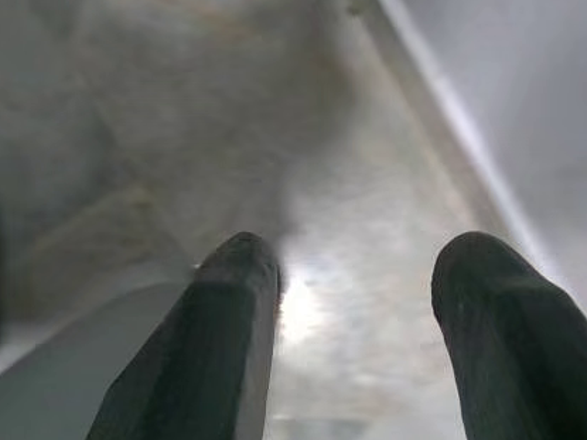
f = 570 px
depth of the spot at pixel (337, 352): 622 millimeters.
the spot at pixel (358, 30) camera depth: 599 millimeters.
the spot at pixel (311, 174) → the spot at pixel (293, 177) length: 20 millimeters.
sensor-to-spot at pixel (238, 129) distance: 605 millimeters.
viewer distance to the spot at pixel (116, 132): 606 millimeters.
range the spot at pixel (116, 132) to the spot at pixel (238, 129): 127 millimeters.
